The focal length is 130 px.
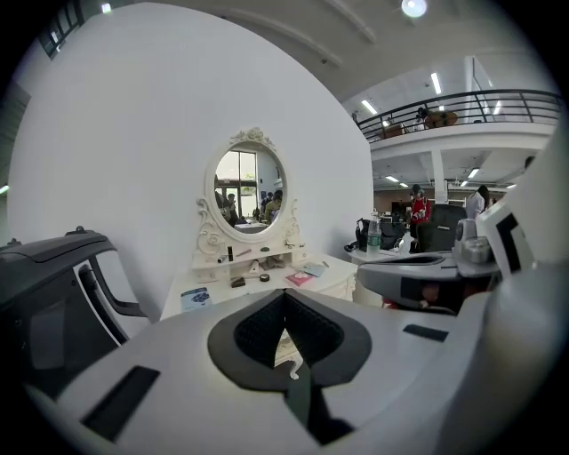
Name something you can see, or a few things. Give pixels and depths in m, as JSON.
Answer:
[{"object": "table", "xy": [271, 284], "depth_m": 0.589}]

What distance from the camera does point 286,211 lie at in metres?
0.908

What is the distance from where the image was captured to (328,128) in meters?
1.078

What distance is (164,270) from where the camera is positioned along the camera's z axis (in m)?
0.546

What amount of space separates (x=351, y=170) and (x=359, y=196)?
33.4 centimetres

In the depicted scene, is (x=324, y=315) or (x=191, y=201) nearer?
(x=324, y=315)

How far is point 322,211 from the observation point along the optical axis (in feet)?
3.606

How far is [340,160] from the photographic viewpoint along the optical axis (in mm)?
1204

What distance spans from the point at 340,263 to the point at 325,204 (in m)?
0.529

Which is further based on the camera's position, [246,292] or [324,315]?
[246,292]

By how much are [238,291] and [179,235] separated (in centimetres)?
41.7

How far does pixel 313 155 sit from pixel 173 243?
112.3cm

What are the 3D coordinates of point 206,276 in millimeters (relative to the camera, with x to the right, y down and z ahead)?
(-369, 232, 573)

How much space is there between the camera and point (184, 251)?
605 millimetres

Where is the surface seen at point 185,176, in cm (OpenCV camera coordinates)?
(-50.0, -26.5, 57.1)

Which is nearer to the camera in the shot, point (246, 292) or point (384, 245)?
point (246, 292)

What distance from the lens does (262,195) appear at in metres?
0.839

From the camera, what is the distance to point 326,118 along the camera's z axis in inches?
41.71
